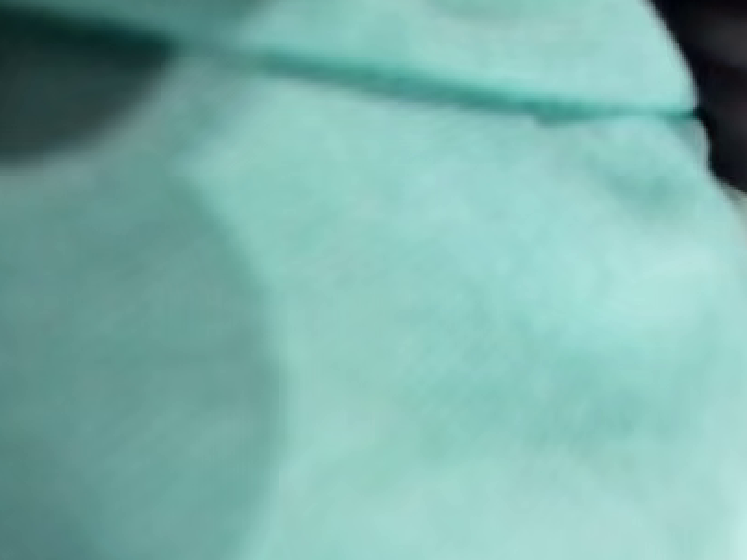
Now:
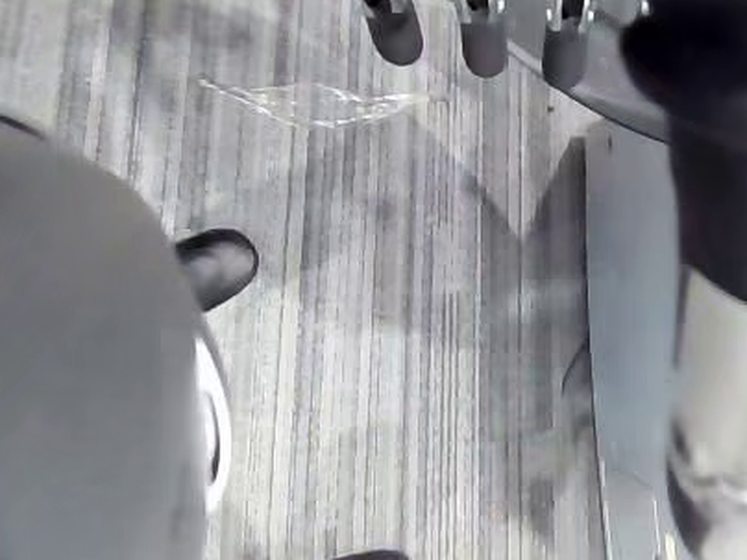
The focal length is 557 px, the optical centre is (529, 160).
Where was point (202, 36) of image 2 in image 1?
out of view
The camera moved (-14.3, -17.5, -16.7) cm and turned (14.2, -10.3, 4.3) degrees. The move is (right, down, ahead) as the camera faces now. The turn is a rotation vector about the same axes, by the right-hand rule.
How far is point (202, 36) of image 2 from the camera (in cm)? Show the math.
In image 1: out of view, so can't triangulate
Depth by eye ≈ 53.9 cm
